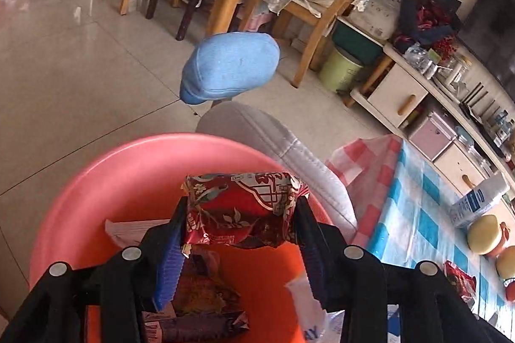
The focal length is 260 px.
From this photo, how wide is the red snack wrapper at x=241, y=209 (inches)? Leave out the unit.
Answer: 1.7
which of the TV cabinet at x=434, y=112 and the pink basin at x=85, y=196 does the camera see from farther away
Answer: TV cabinet
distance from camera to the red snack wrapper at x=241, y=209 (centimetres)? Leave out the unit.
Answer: 10.3
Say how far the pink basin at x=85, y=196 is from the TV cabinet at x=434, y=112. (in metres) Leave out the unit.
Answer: 1.481
